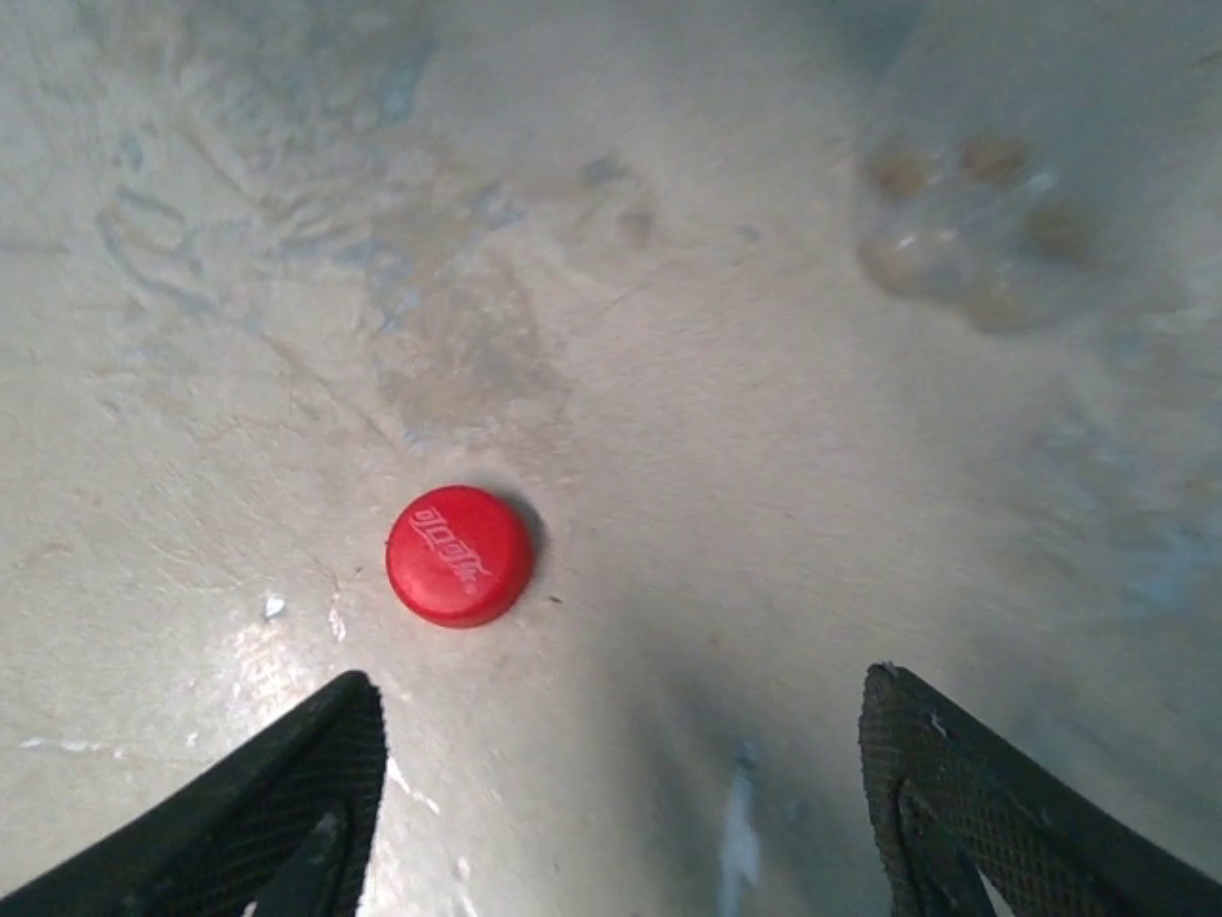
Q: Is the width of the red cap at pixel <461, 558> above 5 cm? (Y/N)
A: N
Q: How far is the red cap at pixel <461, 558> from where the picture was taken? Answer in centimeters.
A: approx. 15.4 cm
